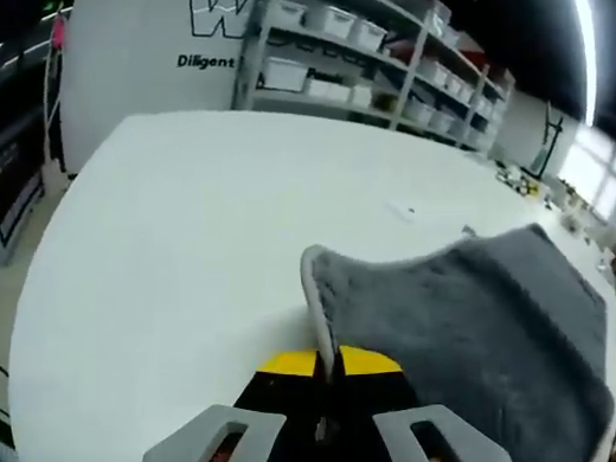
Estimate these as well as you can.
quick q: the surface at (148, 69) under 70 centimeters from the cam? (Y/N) N.
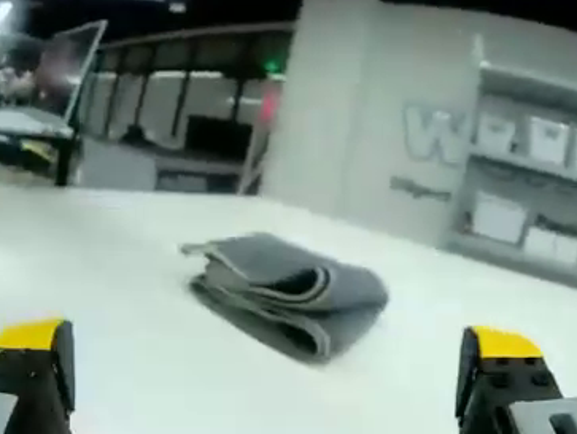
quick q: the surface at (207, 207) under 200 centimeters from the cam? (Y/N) Y.
